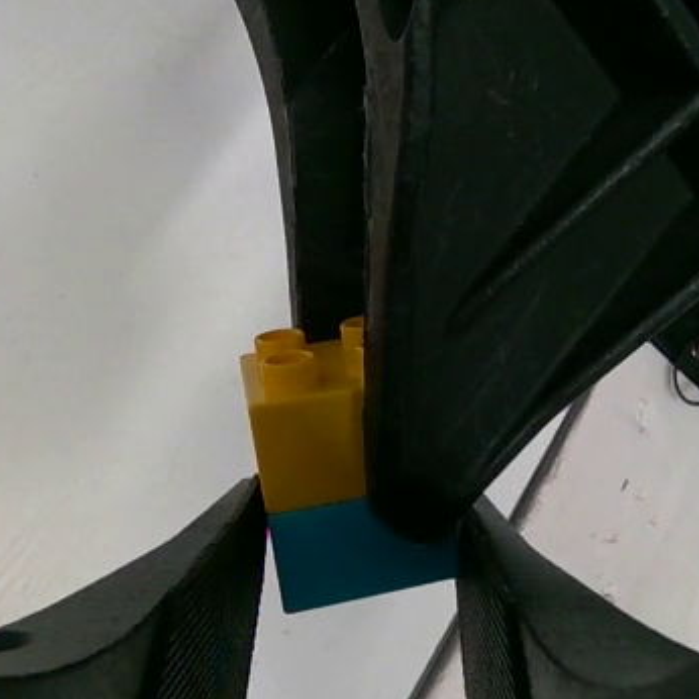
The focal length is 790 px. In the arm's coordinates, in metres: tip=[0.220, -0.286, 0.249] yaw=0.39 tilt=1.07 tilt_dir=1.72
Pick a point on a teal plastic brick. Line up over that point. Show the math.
Teal plastic brick: pixel (350, 556)
Where the gripper would land: (359, 497)
Gap right in the picture ~ -0.007 m
Gap up in the picture ~ -0.010 m
Picture right, in the arm's axes = (cos(yaw), sin(yaw)) = (cos(0.39), sin(0.39)) = (0.925, 0.380)
Picture up, in the arm's axes = (-sin(yaw), cos(yaw)) = (-0.380, 0.925)
Move = gap right * picture right + gap up * picture up = -0.007 * (0.925, 0.380) + (-0.010) * (-0.380, 0.925) = (-0.003, -0.012) m
Goal = tip + move = (0.220, -0.286) + (-0.003, -0.012) = (0.217, -0.298) m
Distance to move = sqrt((-0.003)**2 + (-0.012)**2) = 0.012 m
Lined up already (within 0.02 m)? 0.012 < 0.02, so yes
